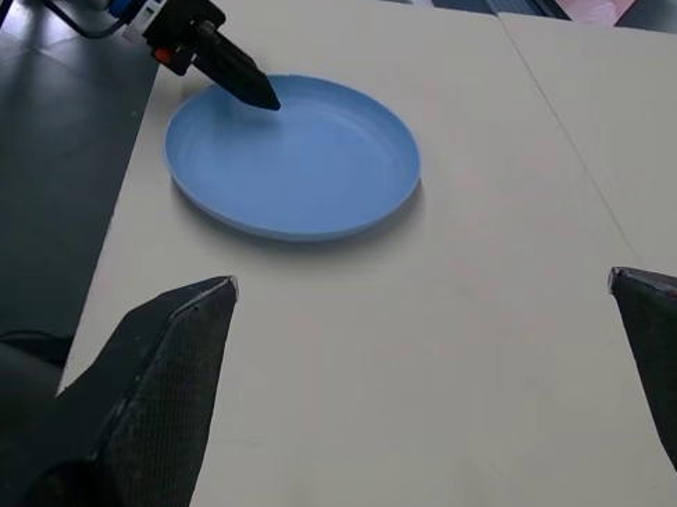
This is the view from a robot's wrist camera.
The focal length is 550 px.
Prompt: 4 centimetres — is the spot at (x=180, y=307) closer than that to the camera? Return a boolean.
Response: False

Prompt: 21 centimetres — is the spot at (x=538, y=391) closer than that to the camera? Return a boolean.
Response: False

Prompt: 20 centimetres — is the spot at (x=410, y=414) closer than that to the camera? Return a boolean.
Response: False

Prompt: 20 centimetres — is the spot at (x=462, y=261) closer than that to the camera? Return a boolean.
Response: False

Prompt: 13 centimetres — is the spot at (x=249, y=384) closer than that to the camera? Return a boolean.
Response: False

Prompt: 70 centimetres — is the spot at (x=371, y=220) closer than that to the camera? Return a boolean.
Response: True

